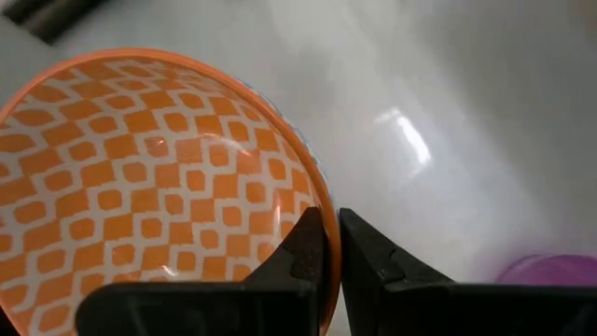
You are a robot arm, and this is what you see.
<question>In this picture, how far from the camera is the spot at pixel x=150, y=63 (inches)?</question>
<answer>About 3.9 inches.</answer>
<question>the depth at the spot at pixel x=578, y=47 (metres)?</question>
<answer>Close to 0.285 metres.</answer>
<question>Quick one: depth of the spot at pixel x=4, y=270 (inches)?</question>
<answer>Roughly 4.4 inches from the viewpoint.</answer>
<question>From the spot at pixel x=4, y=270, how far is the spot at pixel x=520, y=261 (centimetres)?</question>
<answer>~37.4 centimetres</answer>
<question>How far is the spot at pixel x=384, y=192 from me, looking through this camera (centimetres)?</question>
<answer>Somewhere near 31.6 centimetres.</answer>
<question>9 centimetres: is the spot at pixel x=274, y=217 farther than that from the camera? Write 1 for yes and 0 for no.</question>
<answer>1</answer>
